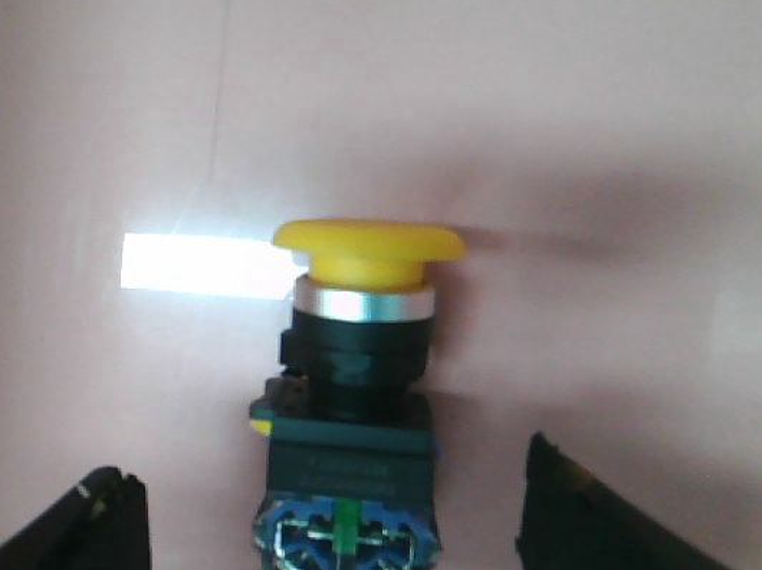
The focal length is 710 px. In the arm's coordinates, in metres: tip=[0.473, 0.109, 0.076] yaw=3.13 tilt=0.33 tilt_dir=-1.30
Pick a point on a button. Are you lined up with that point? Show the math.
Button: pixel (352, 424)
Going straight down, the gripper lands at: (342, 483)
Error right in the picture ≈ 0.002 m
Error up in the picture ≈ 0.011 m
Picture right, in the arm's axes = (cos(yaw), sin(yaw)) = (cos(3.13), sin(3.13)) = (-1.000, 0.012)
Picture up, in the arm's axes = (-sin(yaw), cos(yaw)) = (-0.012, -1.000)
Move = error right * picture right + error up * picture up = 0.002 * (-1.000, 0.012) + 0.011 * (-0.012, -1.000) = (-0.002, -0.011) m
New position = tip + move = (0.473, 0.109) + (-0.002, -0.011) = (0.471, 0.098) m
Distance to move = sqrt((-0.002)^2 + (-0.011)^2) = 0.011 m
Lined up (within 0.02 m)? 0.011 < 0.02, so yes
